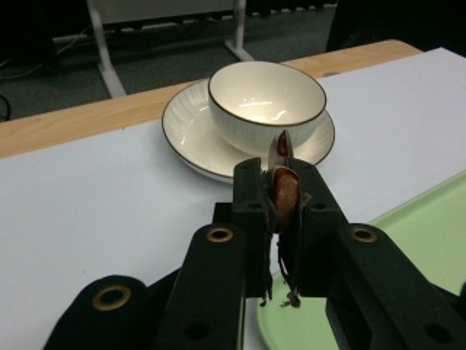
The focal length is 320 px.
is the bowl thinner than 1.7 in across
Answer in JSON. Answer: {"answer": false}
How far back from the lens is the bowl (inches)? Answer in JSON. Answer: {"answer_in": 13.5}
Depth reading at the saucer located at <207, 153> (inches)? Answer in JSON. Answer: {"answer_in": 13.0}
